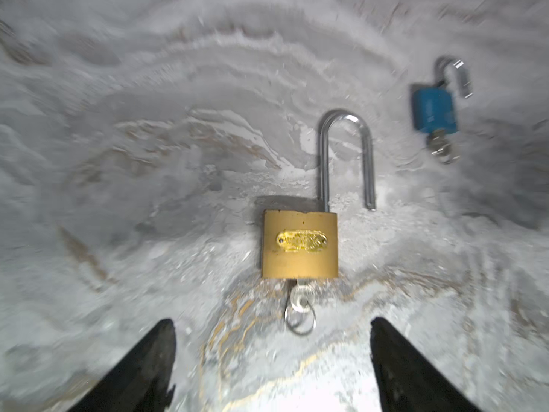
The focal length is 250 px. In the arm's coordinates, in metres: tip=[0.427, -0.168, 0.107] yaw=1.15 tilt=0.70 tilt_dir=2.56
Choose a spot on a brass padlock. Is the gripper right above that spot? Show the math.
Brass padlock: at (300, 248)
Spot straight below the gripper: (255, 294)
Gap right in the picture ≈ 0.031 m
Gap up in the picture ≈ 0.031 m
Picture right, in the arm's axes = (cos(yaw), sin(yaw)) = (cos(1.15), sin(1.15)) = (0.408, 0.913)
Picture up, in the arm's axes = (-sin(yaw), cos(yaw)) = (-0.913, 0.408)
Move = gap right * picture right + gap up * picture up = 0.031 * (0.408, 0.913) + 0.031 * (-0.913, 0.408) = (-0.016, 0.041) m
Target = tip + move = (0.427, -0.168) + (-0.016, 0.041) = (0.411, -0.127) m
Distance to move = sqrt((-0.016)^2 + 0.041^2) = 0.044 m
Lined up (within 0.02 m)? 0.044 >= 0.02, so no
